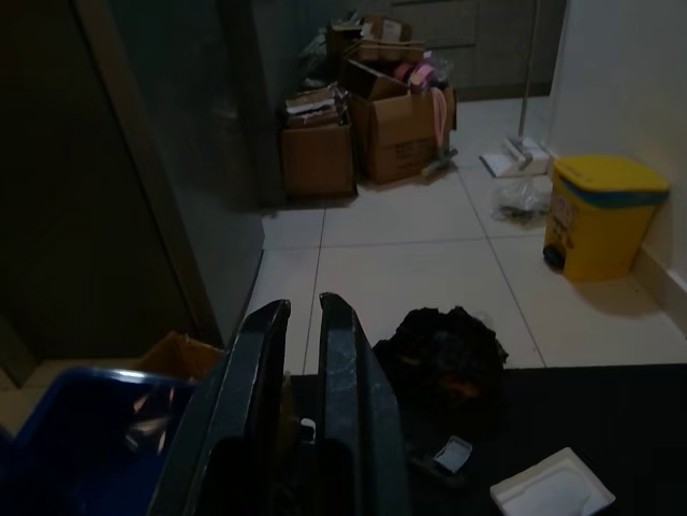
Comparing the spot at pixel (596, 383) and the spot at pixel (480, 213), the smaller distance from the camera belongs to the spot at pixel (596, 383).
Looking through the camera, the yellow bin at pixel (601, 210) is about 43.6 inches away.
From the lens, the spot at pixel (105, 130) is about 30.5 inches away.
